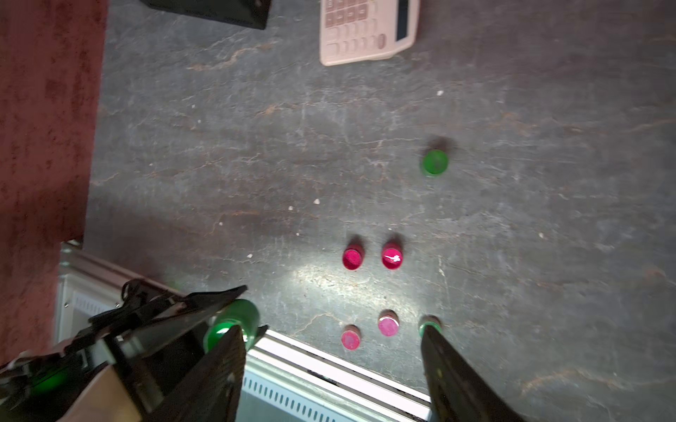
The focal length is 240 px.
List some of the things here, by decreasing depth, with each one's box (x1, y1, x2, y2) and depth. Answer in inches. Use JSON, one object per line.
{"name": "pink cap", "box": [341, 325, 361, 350], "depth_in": 15.3}
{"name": "pink cap", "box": [378, 310, 399, 337], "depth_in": 14.7}
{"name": "pink cap", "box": [343, 245, 364, 270], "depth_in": 14.3}
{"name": "pink calculator", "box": [320, 0, 420, 66], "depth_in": 13.7}
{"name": "pink cap", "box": [382, 243, 403, 270], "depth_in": 13.7}

